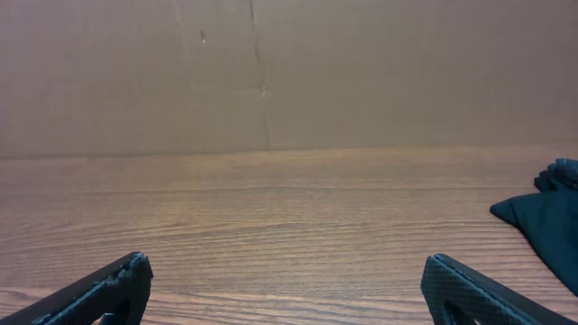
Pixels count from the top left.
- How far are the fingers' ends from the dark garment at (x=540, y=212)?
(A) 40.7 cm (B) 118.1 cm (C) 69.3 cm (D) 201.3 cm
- (A) 40.7 cm
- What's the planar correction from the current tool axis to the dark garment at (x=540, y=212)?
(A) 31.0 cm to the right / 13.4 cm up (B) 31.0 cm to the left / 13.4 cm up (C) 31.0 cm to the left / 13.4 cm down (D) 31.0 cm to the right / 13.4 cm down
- (D) 31.0 cm to the right / 13.4 cm down
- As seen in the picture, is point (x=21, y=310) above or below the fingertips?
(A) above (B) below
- (B) below
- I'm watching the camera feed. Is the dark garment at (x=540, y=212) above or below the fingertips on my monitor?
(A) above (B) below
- (A) above
